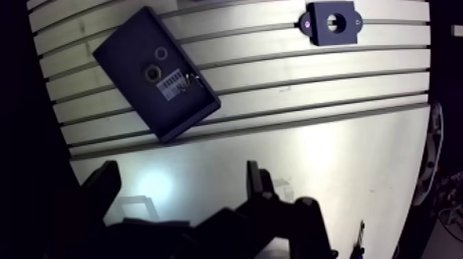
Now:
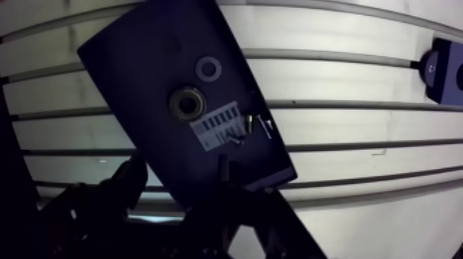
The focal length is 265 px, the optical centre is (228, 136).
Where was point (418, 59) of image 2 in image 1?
[297, 20]
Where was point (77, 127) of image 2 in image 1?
[95, 100]
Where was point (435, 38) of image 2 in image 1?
[307, 4]
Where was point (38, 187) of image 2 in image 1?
[70, 149]
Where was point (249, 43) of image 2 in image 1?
[182, 35]
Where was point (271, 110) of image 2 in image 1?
[202, 70]
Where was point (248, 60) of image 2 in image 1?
[182, 44]
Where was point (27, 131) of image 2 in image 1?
[63, 109]
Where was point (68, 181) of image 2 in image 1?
[90, 138]
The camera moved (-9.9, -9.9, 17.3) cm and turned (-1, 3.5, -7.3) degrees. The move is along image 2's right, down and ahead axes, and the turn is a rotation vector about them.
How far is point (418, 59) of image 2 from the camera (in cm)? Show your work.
In image 1: (297, 20)
Lens distortion: too large to triangulate
Depth by eye ≈ 23.0 cm
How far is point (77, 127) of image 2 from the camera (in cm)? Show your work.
In image 1: (95, 100)
Lens distortion: too large to triangulate
Depth by eye ≈ 26.2 cm
